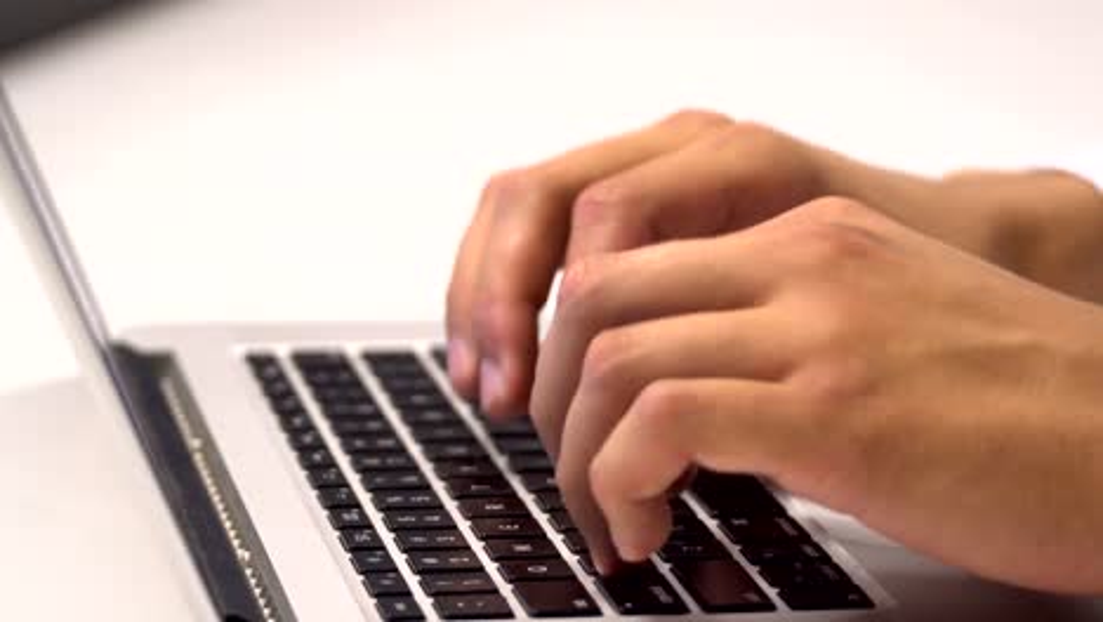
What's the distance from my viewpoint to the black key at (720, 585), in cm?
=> About 69.6 centimeters.
